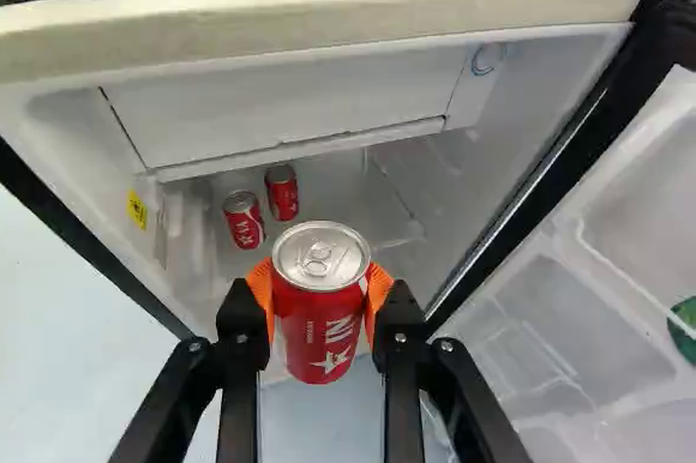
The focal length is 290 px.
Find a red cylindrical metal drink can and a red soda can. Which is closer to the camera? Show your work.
Red cylindrical metal drink can: at (321, 259), depth ~ 17.4 cm
Red soda can: at (241, 208), depth ~ 45.8 cm
Compare the depths: 17.4 < 45.8
Answer: red cylindrical metal drink can
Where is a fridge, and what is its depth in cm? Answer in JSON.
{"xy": [492, 121], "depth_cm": 34.3}
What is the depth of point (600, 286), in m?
0.242
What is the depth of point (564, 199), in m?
0.264
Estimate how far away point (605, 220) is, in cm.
24.3
